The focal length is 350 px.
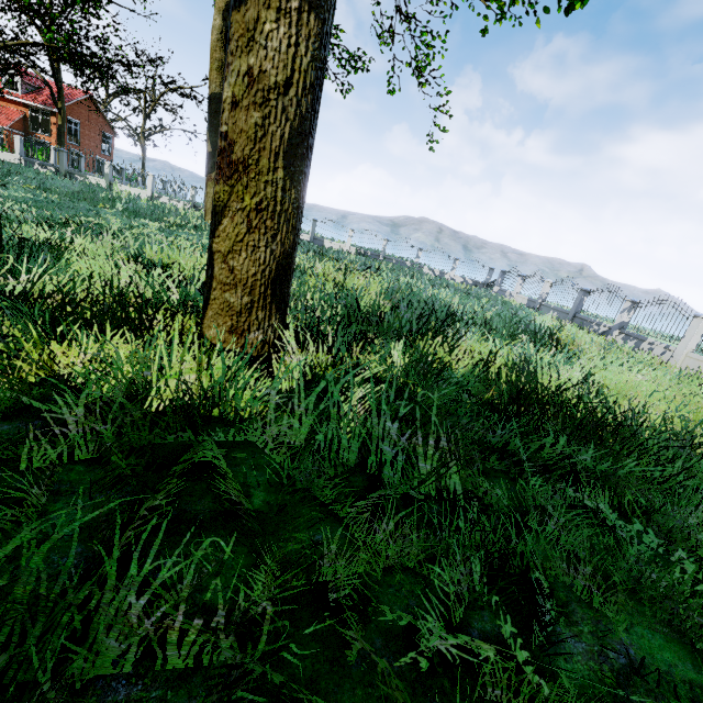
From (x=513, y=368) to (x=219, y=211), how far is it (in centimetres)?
462

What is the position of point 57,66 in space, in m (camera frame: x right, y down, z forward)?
(-25.47, -24.71, 30.47)

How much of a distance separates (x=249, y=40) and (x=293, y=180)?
1036 millimetres

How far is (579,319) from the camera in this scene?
18406 millimetres

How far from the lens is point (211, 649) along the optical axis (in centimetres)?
140

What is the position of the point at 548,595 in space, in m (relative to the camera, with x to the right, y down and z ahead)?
(1.14, 1.42, 2.04)

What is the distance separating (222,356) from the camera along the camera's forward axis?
3035mm

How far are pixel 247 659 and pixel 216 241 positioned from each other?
320 cm

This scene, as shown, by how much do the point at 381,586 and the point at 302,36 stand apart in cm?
395

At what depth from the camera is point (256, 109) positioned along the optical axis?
2926 mm

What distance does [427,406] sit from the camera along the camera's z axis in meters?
3.79

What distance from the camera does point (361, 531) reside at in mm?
2203

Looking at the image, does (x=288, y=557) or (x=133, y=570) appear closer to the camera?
(x=133, y=570)

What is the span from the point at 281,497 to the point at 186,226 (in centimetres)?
1789

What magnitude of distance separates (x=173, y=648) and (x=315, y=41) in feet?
13.2

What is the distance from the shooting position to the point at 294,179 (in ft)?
10.8

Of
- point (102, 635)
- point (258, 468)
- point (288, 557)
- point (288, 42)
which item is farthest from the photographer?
point (288, 42)

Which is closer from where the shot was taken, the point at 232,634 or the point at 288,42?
the point at 232,634

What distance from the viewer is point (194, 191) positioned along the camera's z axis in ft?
90.3

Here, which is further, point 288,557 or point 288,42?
point 288,42

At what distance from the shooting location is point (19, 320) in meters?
3.47

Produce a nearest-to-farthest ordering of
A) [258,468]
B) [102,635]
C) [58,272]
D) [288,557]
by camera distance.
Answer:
[102,635] < [288,557] < [258,468] < [58,272]

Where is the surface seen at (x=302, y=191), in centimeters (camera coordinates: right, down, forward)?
(-49, -160, 352)
